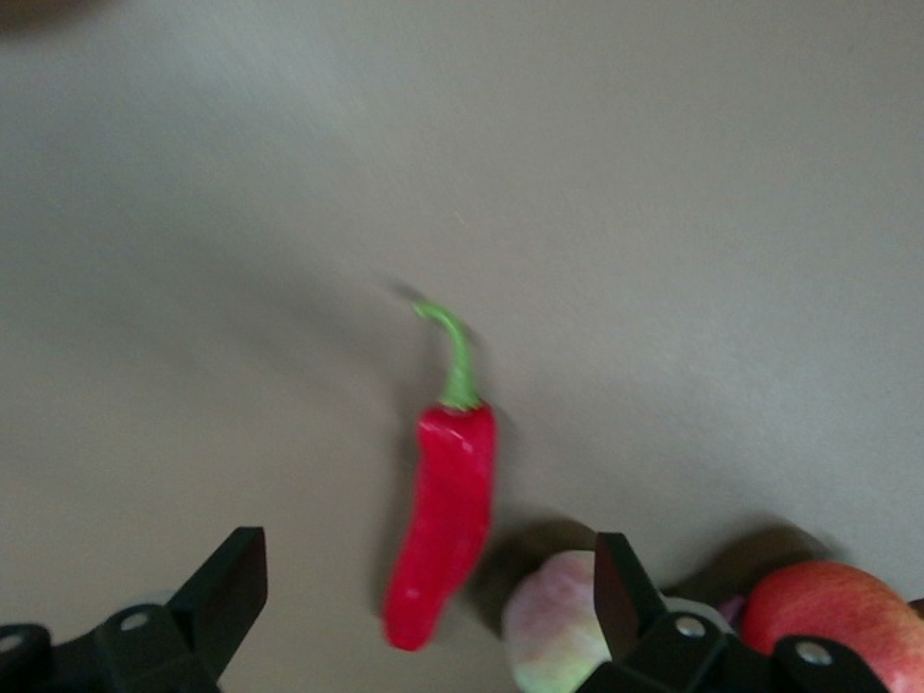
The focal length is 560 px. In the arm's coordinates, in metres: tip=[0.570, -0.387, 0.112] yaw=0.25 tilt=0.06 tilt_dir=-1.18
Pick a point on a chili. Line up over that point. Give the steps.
Chili: pixel (446, 527)
Where the gripper would land: (441, 470)
Error right in the picture ≈ 0.001 m
Error up in the picture ≈ -0.028 m
Picture right, in the arm's axes = (cos(yaw), sin(yaw)) = (cos(0.25), sin(0.25)) = (0.969, 0.247)
Picture up, in the arm's axes = (-sin(yaw), cos(yaw)) = (-0.247, 0.969)
Move = error right · picture right + error up · picture up = 0.001 · (0.969, 0.247) + (-0.028) · (-0.247, 0.969) = (0.008, -0.027) m
Target = tip + move = (0.570, -0.387) + (0.008, -0.027) = (0.578, -0.414) m
Length of the move = √(0.008² + (-0.027)²) = 0.028 m
Lined up before moving (within 0.02 m)? 0.028 ≥ 0.02, so no
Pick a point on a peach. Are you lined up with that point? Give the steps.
Peach: pixel (555, 637)
Where the gripper would land: (441, 470)
Error right in the picture ≈ 0.046 m
Error up in the picture ≈ -0.067 m
Picture right, in the arm's axes = (cos(yaw), sin(yaw)) = (cos(0.25), sin(0.25)) = (0.969, 0.247)
Picture up, in the arm's axes = (-sin(yaw), cos(yaw)) = (-0.247, 0.969)
Move = error right · picture right + error up · picture up = 0.046 · (0.969, 0.247) + (-0.067) · (-0.247, 0.969) = (0.061, -0.054) m
Target = tip + move = (0.570, -0.387) + (0.061, -0.054) = (0.631, -0.441) m
Length of the move = √(0.061² + (-0.054)²) = 0.081 m
Lined up (within 0.02 m)? 0.081 ≥ 0.02, so no
